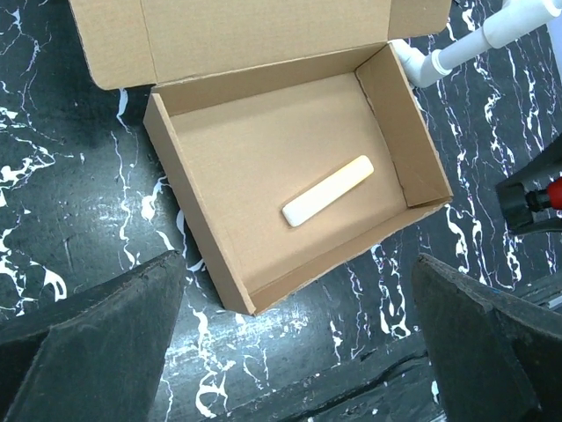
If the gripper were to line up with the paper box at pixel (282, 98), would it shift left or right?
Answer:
left
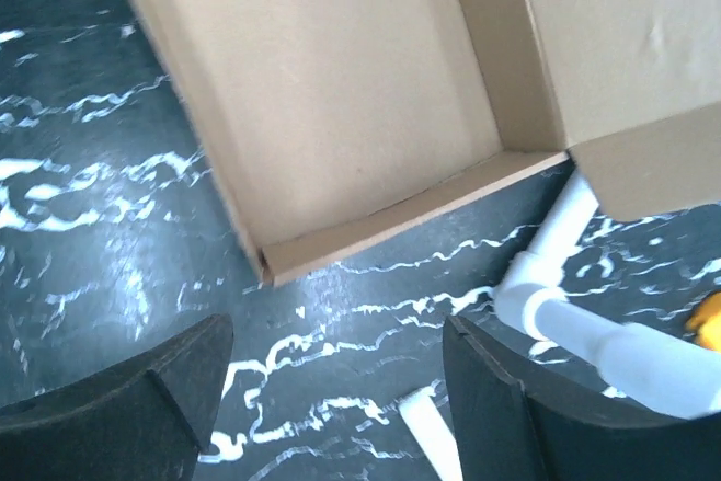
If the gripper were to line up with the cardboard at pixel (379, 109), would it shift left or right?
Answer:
right
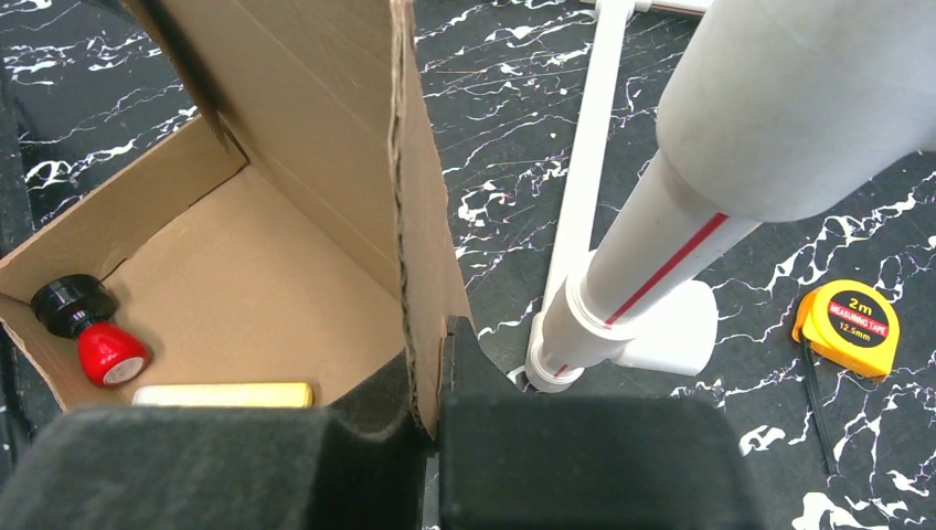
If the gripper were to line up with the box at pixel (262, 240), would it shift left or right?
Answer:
left
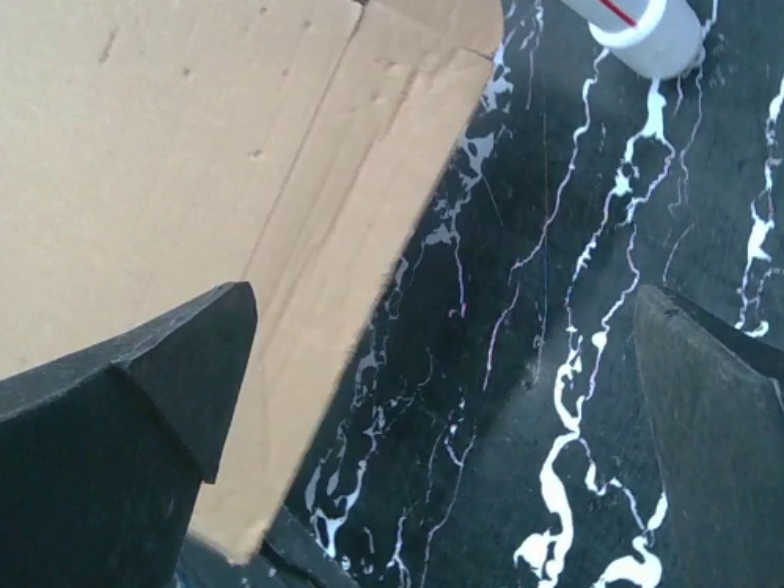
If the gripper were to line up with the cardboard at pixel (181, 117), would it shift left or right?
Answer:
left
